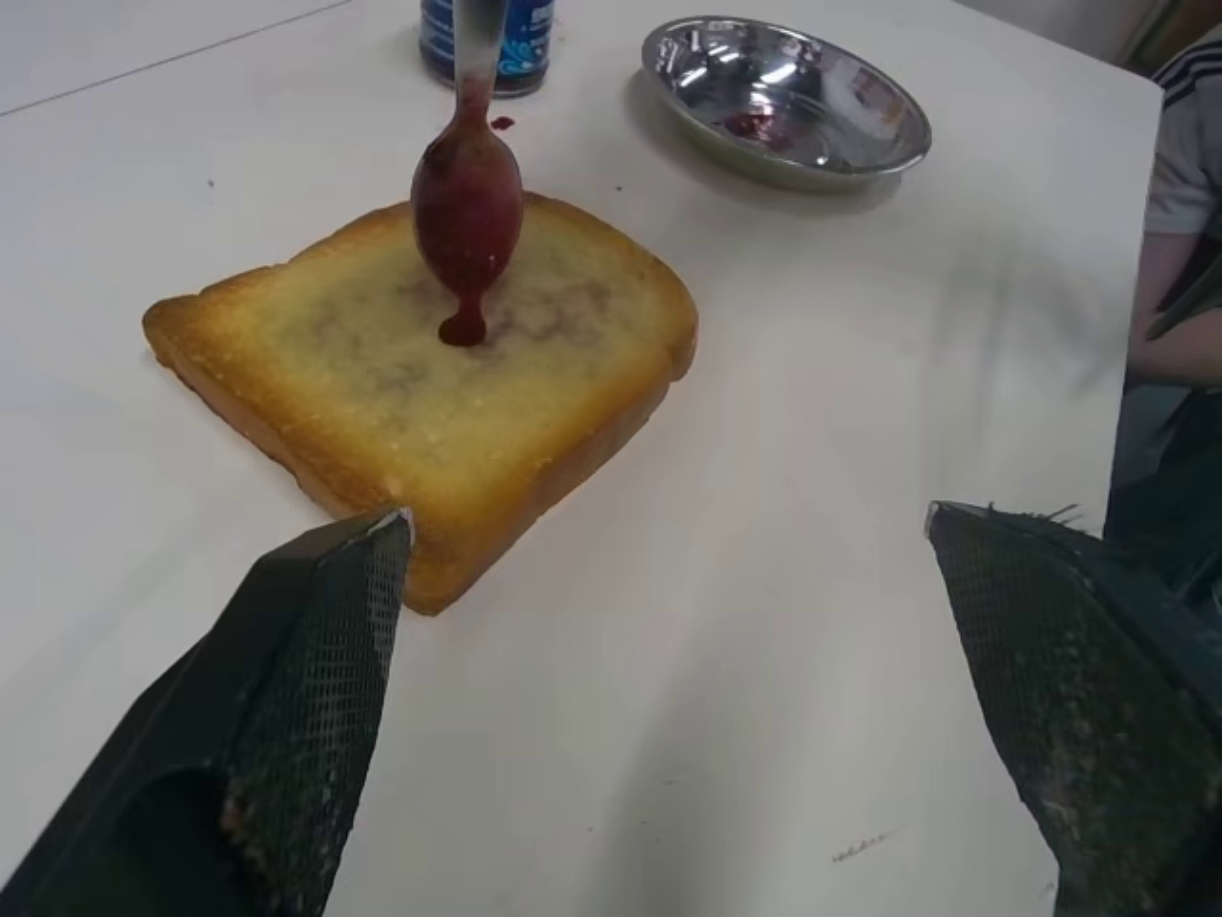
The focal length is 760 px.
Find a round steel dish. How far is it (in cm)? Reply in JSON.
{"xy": [781, 96], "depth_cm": 39.6}
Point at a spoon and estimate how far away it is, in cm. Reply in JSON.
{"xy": [468, 190], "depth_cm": 17.3}
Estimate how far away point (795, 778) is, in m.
0.172
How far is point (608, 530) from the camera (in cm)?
20.5
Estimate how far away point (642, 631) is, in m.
0.187
